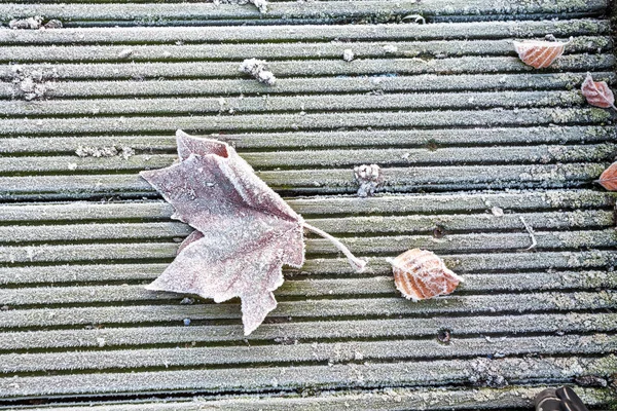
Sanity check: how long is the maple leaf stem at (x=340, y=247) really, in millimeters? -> Roughly 51 millimeters
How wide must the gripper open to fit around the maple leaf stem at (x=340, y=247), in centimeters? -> Roughly 0.5 centimeters
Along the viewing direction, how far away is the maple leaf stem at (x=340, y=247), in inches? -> Roughly 22.2 inches
